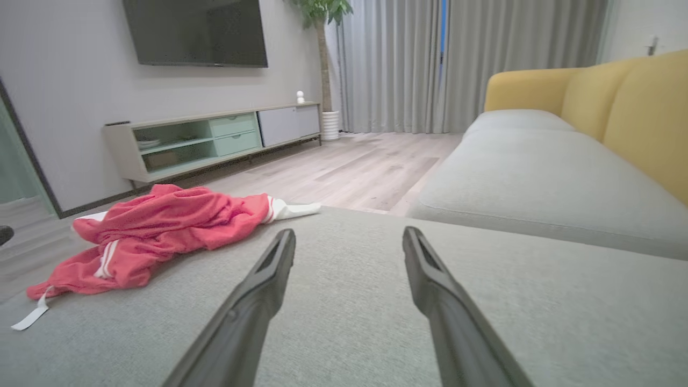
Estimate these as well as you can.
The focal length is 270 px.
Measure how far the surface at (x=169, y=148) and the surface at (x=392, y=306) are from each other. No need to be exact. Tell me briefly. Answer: Close to 2086 mm.
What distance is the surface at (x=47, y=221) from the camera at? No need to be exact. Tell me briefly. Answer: It's about 1610 mm away.
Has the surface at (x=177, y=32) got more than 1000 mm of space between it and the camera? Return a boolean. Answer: True
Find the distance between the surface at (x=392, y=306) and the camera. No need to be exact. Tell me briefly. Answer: 258 mm or so.
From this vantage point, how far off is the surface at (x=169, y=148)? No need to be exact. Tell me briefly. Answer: About 1824 mm.
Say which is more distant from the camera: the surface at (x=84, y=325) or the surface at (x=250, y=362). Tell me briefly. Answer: The surface at (x=84, y=325) sits farther back.
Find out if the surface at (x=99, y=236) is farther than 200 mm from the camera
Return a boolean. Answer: True
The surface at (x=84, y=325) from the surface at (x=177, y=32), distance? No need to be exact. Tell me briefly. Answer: Best guess: 2422 mm.
